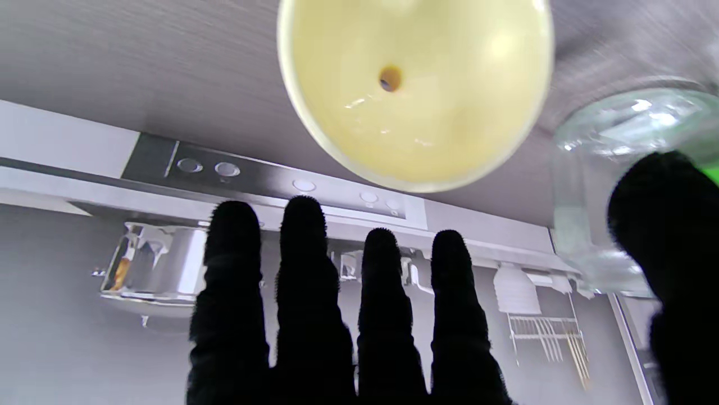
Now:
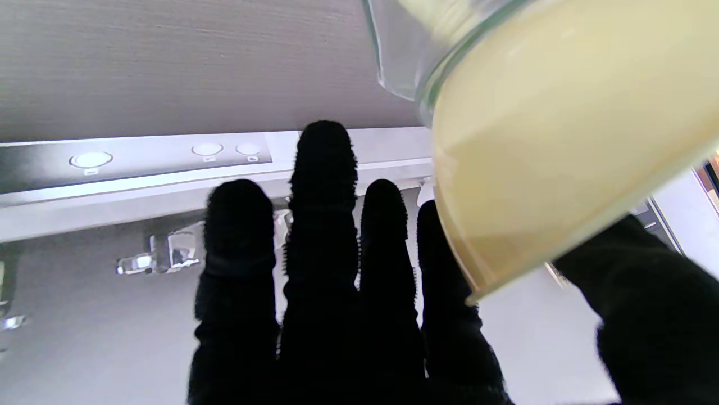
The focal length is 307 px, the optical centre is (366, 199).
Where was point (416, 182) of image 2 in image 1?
[495, 264]
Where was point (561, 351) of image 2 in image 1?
out of view
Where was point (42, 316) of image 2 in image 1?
[269, 284]
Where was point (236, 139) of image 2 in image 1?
[386, 195]
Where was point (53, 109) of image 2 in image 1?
[309, 156]
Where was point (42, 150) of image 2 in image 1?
[280, 171]
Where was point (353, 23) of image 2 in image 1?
[515, 168]
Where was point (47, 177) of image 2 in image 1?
[280, 190]
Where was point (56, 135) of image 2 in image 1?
[291, 165]
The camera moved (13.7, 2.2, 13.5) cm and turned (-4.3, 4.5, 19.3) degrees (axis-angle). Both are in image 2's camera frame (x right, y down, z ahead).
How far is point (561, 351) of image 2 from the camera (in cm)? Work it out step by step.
Same point in image 1: out of view, so can't triangulate
Depth by eye ≈ 40.6 cm
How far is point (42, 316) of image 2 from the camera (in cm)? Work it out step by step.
Same point in image 1: (269, 284)
Lens distortion: too large to triangulate
Depth by eye ≈ 22.6 cm
